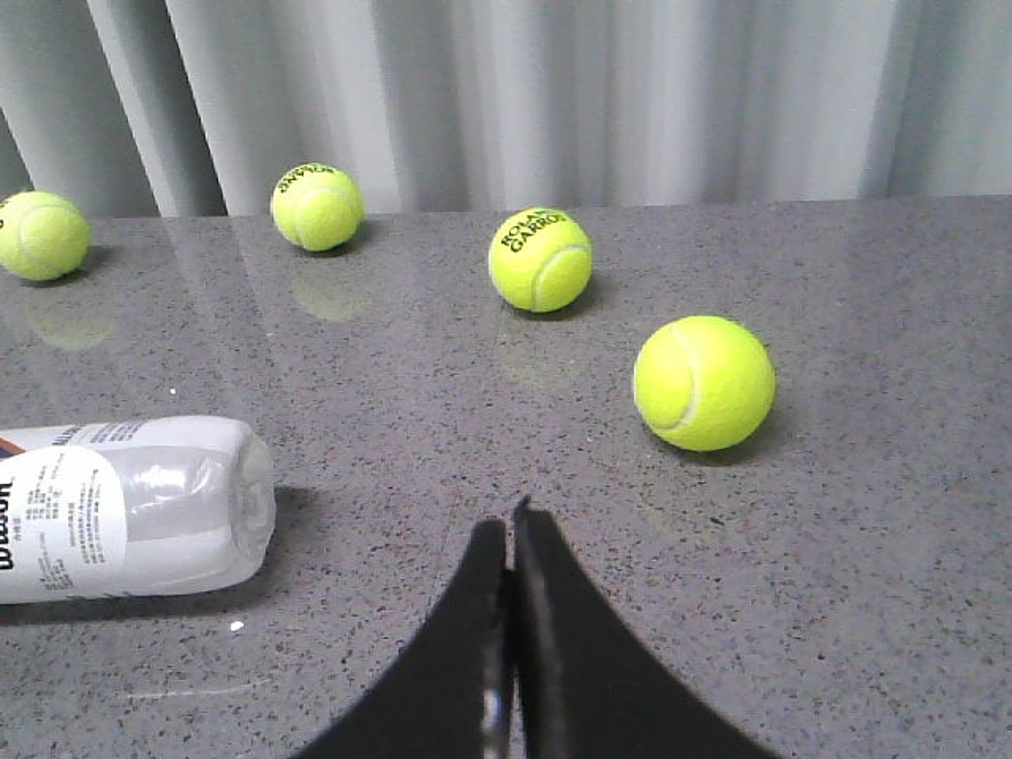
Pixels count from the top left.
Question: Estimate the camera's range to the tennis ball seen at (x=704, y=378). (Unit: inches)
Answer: 14.1 in.

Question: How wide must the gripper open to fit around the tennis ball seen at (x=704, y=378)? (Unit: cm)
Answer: 6.6 cm.

